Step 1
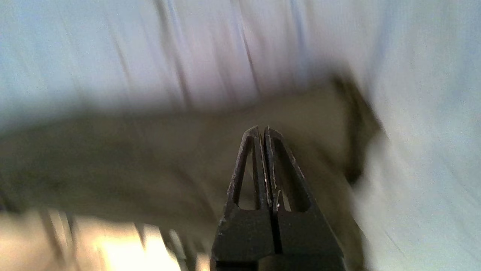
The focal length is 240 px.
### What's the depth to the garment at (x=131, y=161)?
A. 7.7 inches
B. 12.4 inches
B. 12.4 inches

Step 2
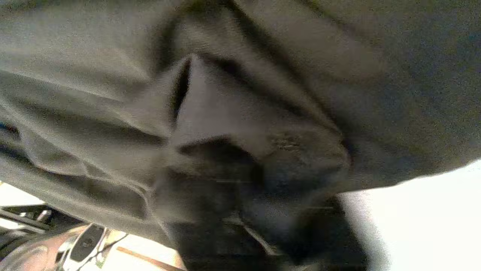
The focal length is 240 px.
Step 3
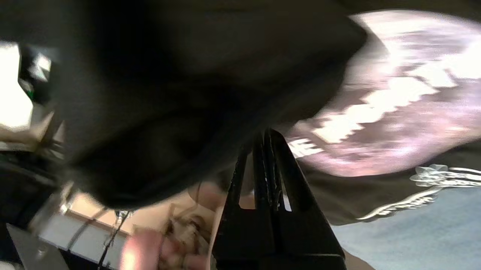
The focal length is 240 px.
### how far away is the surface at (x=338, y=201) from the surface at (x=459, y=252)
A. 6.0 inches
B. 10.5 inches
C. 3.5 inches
B. 10.5 inches

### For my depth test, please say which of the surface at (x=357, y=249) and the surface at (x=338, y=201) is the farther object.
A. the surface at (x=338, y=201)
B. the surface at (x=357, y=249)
B. the surface at (x=357, y=249)

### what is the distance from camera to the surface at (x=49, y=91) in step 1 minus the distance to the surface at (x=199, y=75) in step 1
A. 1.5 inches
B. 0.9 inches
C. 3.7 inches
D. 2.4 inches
D. 2.4 inches

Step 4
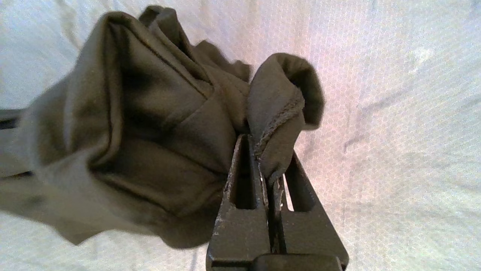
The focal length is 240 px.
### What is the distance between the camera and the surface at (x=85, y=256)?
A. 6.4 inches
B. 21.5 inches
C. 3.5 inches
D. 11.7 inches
D. 11.7 inches

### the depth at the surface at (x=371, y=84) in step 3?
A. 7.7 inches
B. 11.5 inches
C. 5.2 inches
C. 5.2 inches

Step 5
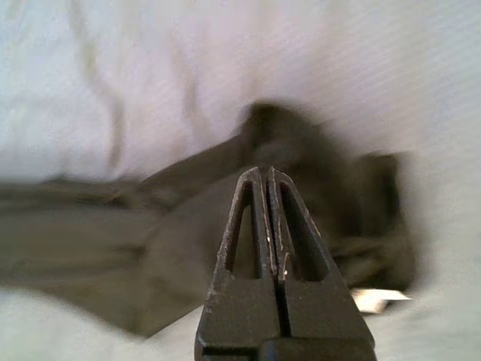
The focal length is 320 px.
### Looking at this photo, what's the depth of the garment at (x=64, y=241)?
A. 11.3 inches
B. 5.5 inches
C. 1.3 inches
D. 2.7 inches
A. 11.3 inches

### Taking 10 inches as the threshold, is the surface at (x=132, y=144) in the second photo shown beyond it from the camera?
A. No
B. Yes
A. No

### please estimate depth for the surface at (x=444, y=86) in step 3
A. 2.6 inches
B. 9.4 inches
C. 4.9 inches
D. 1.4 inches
C. 4.9 inches

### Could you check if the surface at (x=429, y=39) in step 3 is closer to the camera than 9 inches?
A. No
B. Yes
B. Yes

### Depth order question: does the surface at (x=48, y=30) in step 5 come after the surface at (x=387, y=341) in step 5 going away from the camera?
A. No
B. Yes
B. Yes

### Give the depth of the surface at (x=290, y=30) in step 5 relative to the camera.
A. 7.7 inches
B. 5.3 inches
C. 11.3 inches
C. 11.3 inches

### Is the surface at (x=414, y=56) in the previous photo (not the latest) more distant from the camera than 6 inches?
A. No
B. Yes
B. Yes

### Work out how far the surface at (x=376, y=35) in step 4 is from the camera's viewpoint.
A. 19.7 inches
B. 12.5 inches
B. 12.5 inches

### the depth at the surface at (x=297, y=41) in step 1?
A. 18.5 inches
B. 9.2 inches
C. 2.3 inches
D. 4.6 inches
B. 9.2 inches

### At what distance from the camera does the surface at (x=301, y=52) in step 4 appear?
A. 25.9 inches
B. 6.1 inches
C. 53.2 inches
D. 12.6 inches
D. 12.6 inches

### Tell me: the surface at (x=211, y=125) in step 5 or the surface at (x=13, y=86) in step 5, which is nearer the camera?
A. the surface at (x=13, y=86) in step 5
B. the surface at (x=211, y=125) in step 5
B. the surface at (x=211, y=125) in step 5

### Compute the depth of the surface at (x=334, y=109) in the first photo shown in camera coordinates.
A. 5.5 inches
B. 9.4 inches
B. 9.4 inches

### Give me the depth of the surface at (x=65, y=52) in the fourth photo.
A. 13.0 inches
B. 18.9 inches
A. 13.0 inches

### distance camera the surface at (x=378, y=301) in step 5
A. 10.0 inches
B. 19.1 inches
A. 10.0 inches

